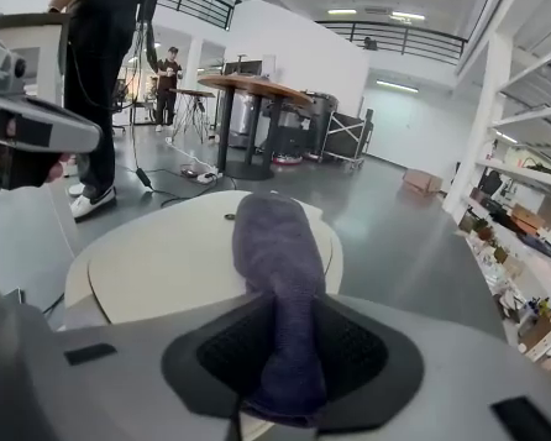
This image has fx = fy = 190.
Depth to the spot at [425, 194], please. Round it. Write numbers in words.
two hundred seventeen centimetres
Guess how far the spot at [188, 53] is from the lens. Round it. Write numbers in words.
three hundred sixty-one centimetres
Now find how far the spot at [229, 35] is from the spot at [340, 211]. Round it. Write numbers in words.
five hundred sixty-three centimetres
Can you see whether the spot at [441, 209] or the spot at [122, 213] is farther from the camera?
the spot at [441, 209]
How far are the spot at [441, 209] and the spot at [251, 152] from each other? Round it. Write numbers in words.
two hundred thirty-nine centimetres
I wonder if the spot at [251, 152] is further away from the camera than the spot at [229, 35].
nope
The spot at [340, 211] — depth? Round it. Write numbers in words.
one hundred thirty centimetres
